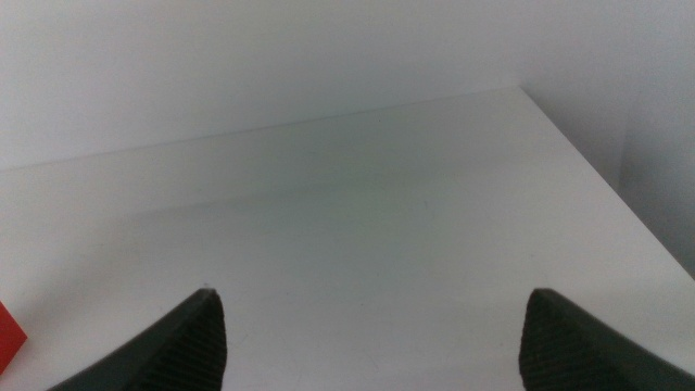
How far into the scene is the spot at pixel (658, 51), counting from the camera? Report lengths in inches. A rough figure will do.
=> 22in.
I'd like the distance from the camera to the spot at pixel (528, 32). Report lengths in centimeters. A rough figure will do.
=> 59cm.
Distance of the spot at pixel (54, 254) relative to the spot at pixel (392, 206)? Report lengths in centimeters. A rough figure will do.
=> 31cm.
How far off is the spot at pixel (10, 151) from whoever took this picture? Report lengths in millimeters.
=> 647mm.
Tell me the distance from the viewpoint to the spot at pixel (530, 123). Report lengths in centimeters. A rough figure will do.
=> 53cm.
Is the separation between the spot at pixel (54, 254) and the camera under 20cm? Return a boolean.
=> False
